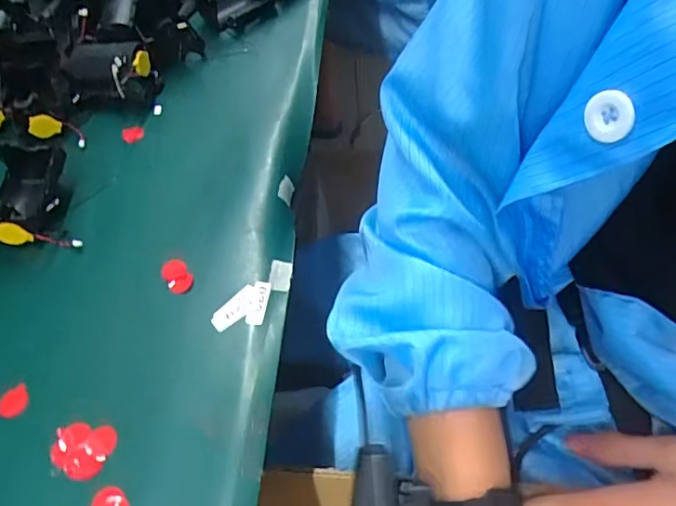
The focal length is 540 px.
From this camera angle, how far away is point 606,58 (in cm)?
21.4

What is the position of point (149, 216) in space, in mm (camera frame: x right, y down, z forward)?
(-134, -26, 376)

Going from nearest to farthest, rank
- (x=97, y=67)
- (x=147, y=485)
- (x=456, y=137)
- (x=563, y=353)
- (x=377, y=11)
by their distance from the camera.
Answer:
(x=147, y=485)
(x=456, y=137)
(x=563, y=353)
(x=97, y=67)
(x=377, y=11)

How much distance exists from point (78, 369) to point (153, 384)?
49mm

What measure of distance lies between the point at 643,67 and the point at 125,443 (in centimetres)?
29.1

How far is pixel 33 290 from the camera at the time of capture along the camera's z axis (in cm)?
34.2

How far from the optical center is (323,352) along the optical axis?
1.766 ft

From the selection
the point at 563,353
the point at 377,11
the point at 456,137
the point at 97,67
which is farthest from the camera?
the point at 377,11

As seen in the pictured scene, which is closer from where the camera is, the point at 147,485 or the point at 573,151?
the point at 573,151

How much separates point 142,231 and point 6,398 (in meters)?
0.130

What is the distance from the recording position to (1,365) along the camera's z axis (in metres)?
0.310

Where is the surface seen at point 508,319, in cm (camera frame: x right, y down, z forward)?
(10.0, 3.9, 32.5)

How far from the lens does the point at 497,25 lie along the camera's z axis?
0.260 m

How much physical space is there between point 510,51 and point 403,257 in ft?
0.398

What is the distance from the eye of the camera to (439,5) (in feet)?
0.959

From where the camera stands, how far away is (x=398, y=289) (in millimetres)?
311

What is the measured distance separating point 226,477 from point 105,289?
149 millimetres

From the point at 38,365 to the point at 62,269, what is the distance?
2.76 inches

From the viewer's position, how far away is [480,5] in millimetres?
270

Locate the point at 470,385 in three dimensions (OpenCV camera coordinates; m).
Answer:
(0.070, 0.071, 0.294)

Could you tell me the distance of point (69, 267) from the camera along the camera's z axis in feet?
1.161

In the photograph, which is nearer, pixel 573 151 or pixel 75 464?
pixel 573 151
